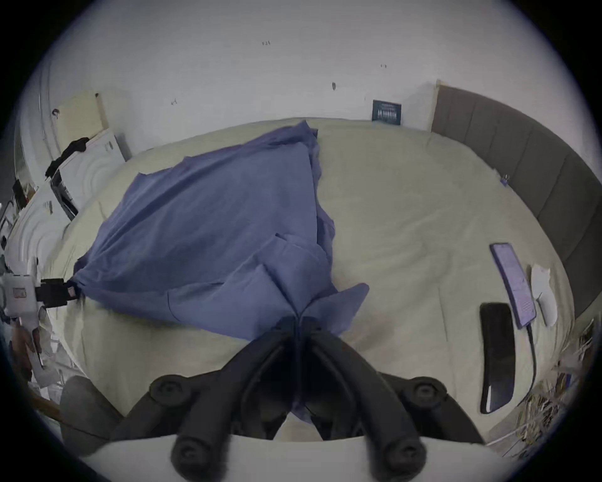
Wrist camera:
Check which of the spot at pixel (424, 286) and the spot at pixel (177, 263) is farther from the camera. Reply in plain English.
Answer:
For the spot at pixel (424, 286) versus the spot at pixel (177, 263), the deeper object is the spot at pixel (177, 263).
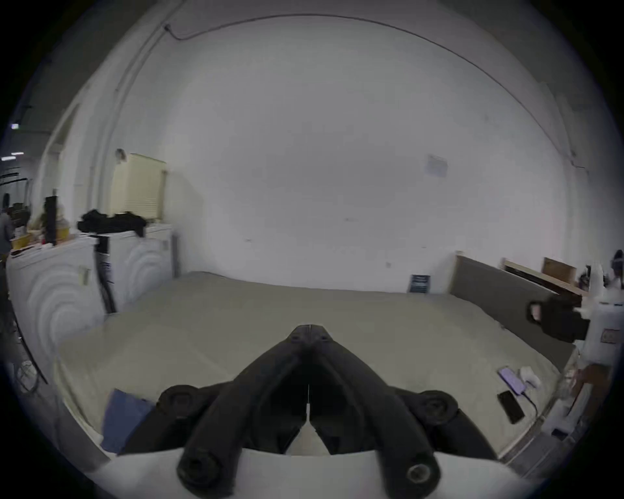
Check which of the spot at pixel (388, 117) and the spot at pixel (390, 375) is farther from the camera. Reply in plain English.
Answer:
For the spot at pixel (388, 117) versus the spot at pixel (390, 375), the deeper object is the spot at pixel (388, 117).
